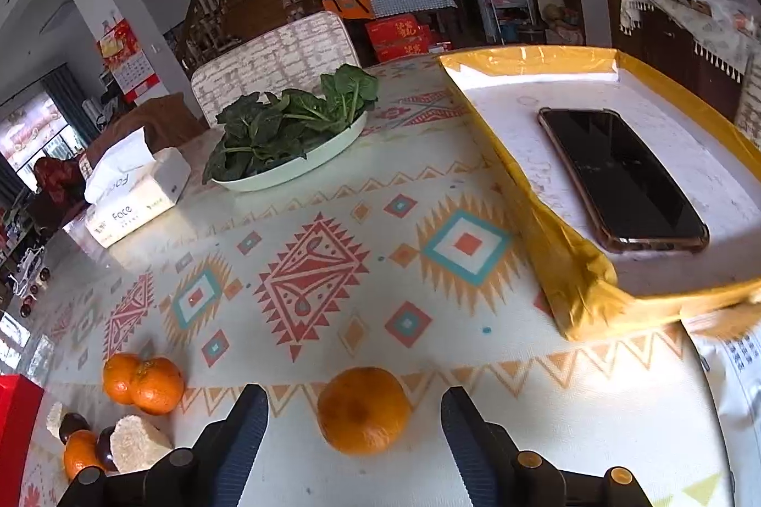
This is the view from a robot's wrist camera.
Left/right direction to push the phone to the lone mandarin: left.
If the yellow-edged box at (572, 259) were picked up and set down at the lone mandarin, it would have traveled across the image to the left.
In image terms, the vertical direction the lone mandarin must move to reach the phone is up.
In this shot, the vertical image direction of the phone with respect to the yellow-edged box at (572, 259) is up.
